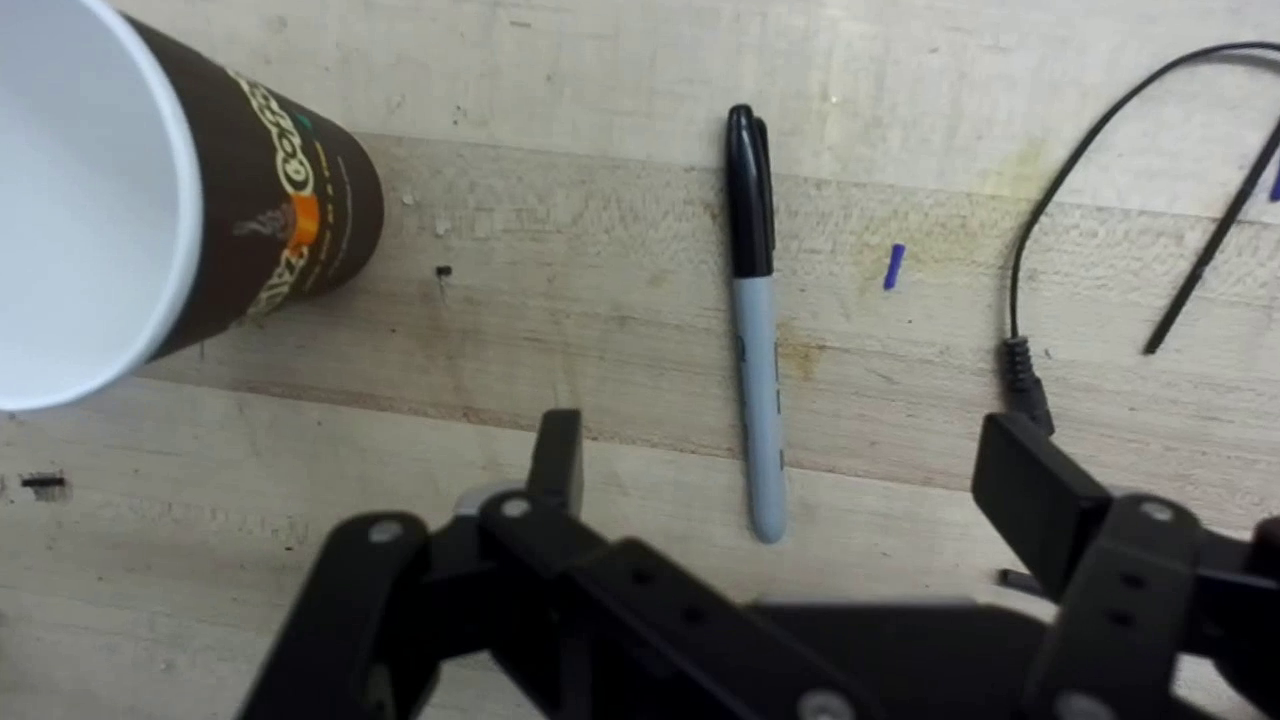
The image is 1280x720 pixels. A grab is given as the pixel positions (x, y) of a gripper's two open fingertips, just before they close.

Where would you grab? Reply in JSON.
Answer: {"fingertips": [[703, 341], [811, 332]]}

